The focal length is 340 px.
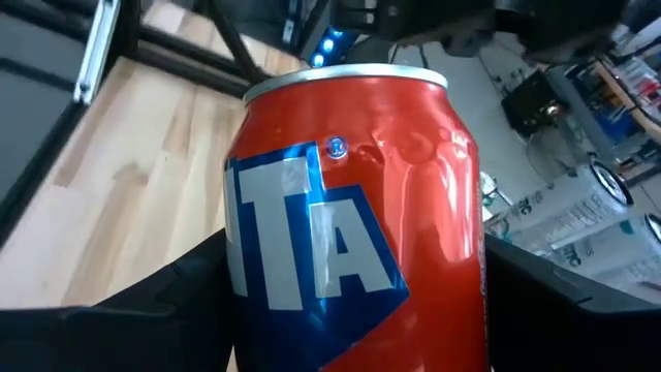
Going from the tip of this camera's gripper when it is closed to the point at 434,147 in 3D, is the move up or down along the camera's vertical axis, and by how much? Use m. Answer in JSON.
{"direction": "up", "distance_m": 0.026}

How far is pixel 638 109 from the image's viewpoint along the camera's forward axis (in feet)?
8.080

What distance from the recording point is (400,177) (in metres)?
0.067

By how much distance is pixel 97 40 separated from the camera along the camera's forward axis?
0.433 metres

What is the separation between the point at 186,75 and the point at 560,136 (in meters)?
3.741

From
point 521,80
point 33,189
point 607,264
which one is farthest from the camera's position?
point 521,80

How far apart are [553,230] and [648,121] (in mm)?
2974

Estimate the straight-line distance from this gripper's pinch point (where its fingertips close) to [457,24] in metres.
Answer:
0.123

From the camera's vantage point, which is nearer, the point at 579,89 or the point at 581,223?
the point at 581,223

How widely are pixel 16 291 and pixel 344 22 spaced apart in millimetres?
371

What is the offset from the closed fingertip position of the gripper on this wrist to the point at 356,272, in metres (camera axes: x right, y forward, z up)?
(-0.005, -0.044, 0.001)

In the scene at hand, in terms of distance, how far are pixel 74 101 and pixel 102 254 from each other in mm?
221

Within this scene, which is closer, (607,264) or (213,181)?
(607,264)

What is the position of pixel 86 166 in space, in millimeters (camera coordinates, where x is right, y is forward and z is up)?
(-290, 398, 18)

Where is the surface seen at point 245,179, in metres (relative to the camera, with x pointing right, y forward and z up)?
(-0.018, 0.073, 0.001)

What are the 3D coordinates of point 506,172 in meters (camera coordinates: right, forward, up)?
(1.394, 2.623, 0.078)

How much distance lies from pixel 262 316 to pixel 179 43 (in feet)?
1.996

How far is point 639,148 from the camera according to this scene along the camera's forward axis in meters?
2.649

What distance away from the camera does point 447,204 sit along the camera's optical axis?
7.0 centimetres

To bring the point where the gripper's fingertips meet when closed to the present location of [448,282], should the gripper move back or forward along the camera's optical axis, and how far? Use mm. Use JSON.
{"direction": "back", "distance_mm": 41}

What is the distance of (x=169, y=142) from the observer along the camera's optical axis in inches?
18.57

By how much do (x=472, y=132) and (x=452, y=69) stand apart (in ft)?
3.195

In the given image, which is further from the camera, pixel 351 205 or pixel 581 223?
pixel 581 223

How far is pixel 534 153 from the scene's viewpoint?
311.0 cm

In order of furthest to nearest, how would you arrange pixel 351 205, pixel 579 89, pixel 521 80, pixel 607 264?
pixel 521 80
pixel 579 89
pixel 607 264
pixel 351 205

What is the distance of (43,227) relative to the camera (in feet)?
1.124

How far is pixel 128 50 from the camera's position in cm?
50.4
